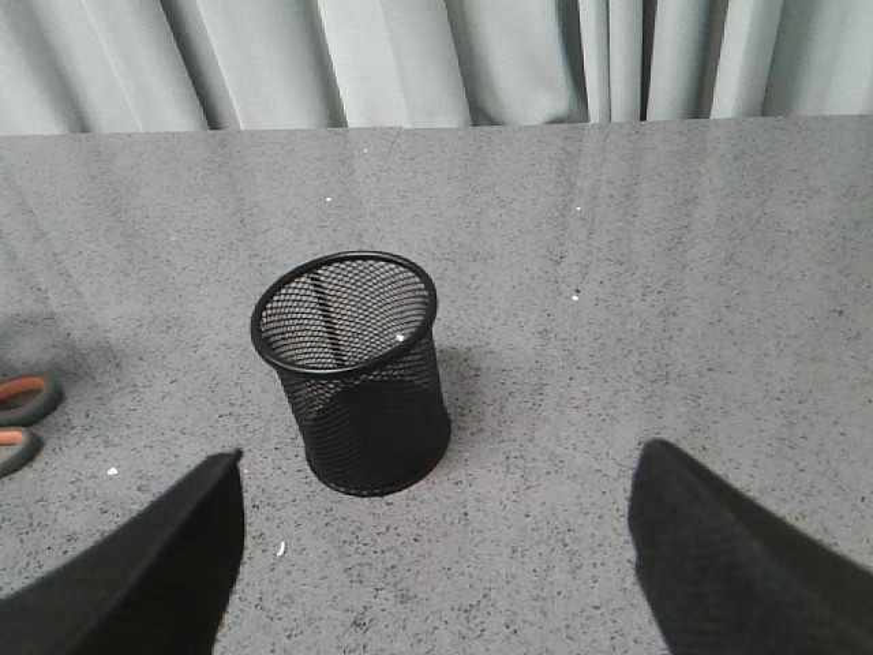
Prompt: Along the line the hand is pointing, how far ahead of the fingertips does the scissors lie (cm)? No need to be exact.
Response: 29

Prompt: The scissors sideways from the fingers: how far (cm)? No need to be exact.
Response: left by 26

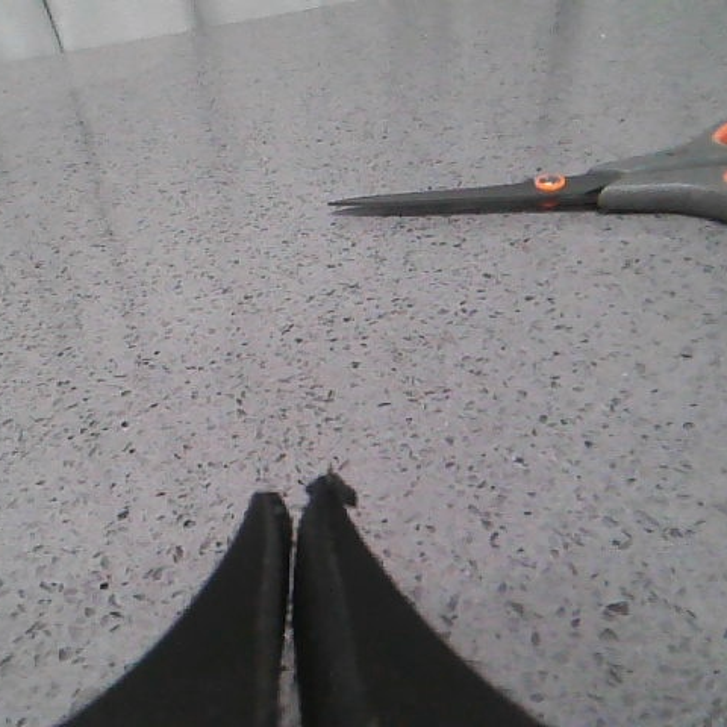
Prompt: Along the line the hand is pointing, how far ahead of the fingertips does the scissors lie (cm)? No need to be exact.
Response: 15

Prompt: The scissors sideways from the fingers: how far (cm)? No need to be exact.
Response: right by 14

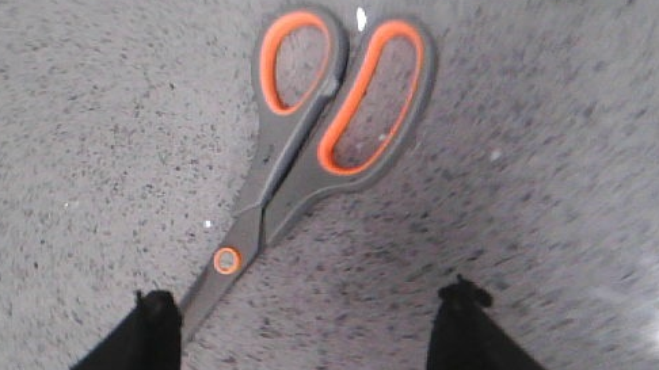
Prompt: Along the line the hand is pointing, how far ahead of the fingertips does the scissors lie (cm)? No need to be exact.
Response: 14

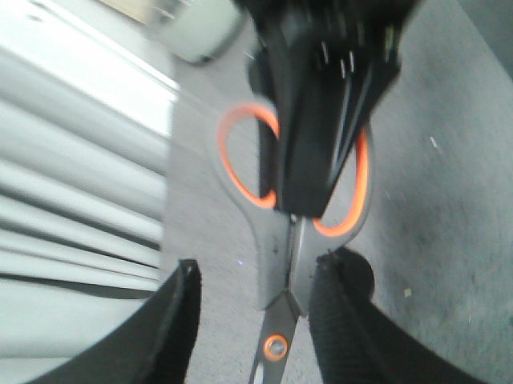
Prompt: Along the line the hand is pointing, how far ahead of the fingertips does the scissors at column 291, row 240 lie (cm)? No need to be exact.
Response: 6

